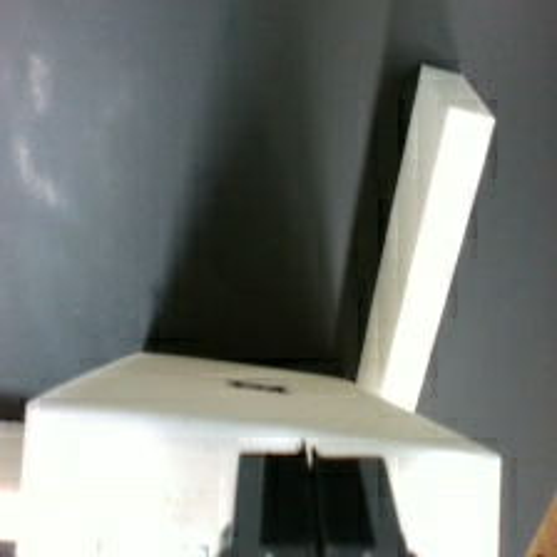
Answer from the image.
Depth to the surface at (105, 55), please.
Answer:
That's 6.6 in.
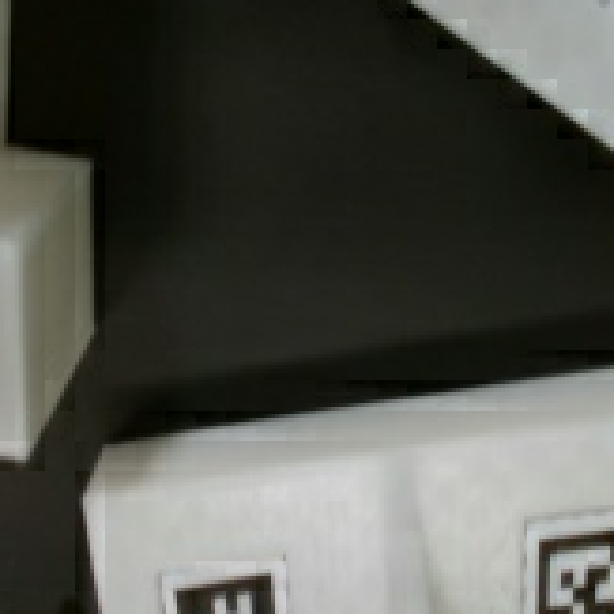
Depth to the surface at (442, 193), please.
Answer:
That's 4.6 in.
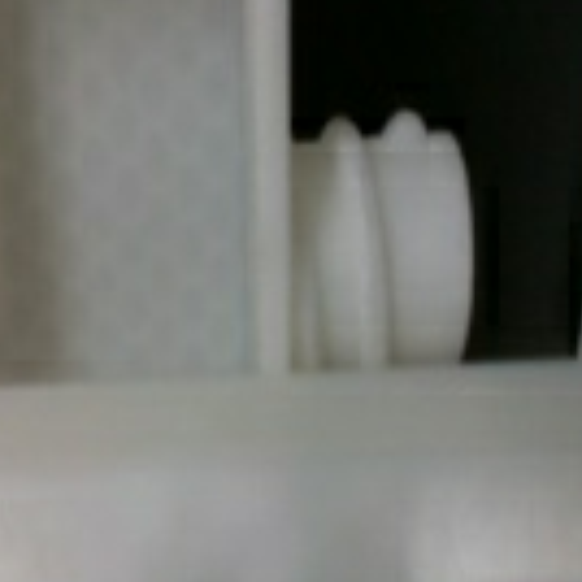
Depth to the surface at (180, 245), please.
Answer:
That's 5.1 in.
